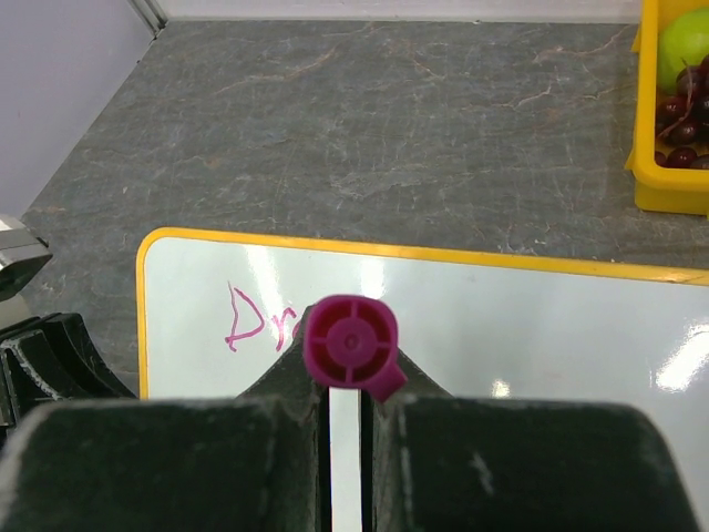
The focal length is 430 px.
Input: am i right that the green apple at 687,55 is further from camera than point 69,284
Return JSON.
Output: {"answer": false}
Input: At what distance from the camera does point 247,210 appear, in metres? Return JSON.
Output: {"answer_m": 0.482}
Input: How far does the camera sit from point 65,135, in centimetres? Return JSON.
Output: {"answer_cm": 68.4}
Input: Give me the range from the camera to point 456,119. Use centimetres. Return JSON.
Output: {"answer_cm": 46.3}
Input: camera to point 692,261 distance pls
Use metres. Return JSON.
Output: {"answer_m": 0.336}
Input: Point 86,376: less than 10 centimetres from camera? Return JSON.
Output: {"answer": false}
